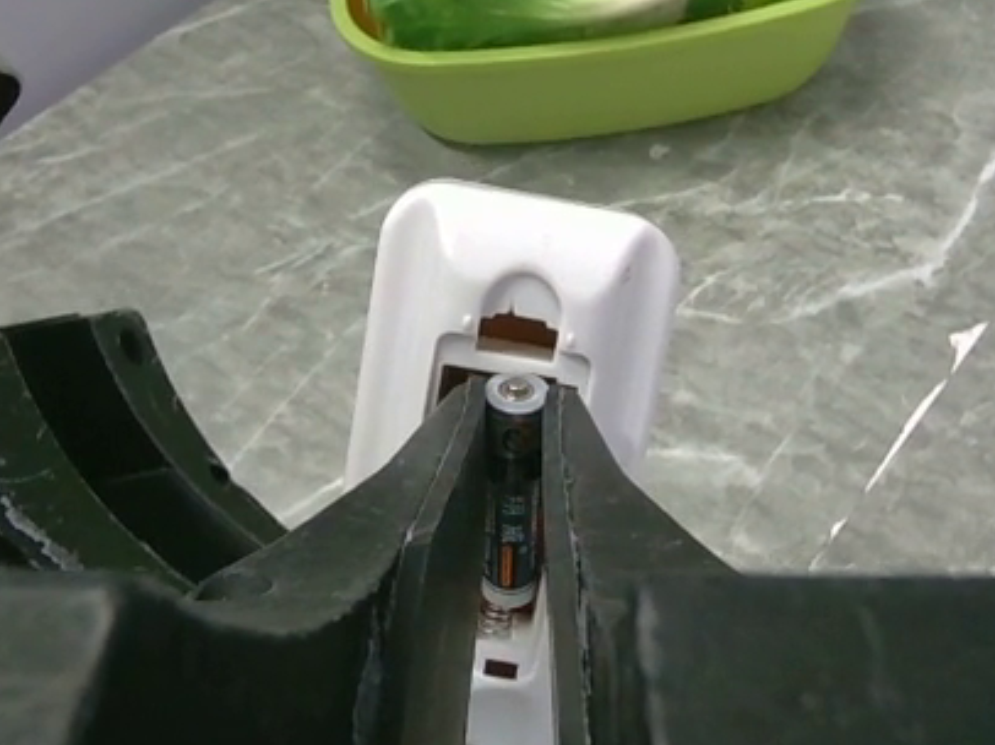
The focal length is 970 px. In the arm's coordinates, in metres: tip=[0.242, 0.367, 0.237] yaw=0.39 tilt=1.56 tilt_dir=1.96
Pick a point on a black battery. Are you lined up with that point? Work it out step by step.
Black battery: at (513, 530)
Going straight down, the gripper lands at: (515, 410)
Gap right in the picture ≈ -0.002 m
Gap up in the picture ≈ -0.013 m
Picture right, in the arm's axes = (cos(yaw), sin(yaw)) = (cos(0.39), sin(0.39)) = (0.925, 0.380)
Picture up, in the arm's axes = (-sin(yaw), cos(yaw)) = (-0.380, 0.925)
Move = gap right · picture right + gap up · picture up = -0.002 · (0.925, 0.380) + (-0.013) · (-0.380, 0.925) = (0.003, -0.013) m
Goal = tip + move = (0.242, 0.367) + (0.003, -0.013) = (0.245, 0.354) m
Length of the move = √(0.003² + (-0.013)²) = 0.013 m
Lined up (within 0.02 m)? 0.013 < 0.02, so yes
